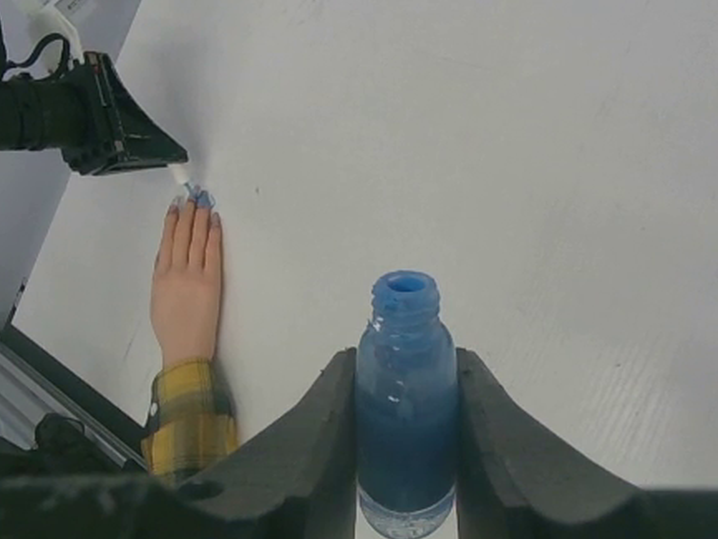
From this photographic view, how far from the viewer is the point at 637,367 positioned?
0.441 meters

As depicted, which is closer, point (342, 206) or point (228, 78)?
point (342, 206)

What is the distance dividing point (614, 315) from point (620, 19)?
23.4 cm

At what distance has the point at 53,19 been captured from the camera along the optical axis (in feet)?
1.925

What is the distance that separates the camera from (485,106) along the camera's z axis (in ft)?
1.779

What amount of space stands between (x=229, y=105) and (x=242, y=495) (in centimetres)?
67.1

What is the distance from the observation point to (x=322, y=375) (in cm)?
12.4

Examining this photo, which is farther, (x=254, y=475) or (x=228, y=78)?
(x=228, y=78)

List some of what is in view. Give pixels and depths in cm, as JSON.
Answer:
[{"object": "bottle", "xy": [408, 400], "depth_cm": 11.2}]

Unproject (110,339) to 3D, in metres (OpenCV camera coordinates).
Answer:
(-0.273, 0.077, 0.735)

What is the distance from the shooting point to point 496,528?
0.076 meters

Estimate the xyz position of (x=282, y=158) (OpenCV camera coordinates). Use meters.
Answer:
(-0.074, -0.109, 0.649)

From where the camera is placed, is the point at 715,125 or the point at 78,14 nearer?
the point at 715,125

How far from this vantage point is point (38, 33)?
1.946ft

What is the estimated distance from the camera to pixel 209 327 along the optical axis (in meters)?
0.635

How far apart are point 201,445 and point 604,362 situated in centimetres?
35.0

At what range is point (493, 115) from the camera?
53.6 cm
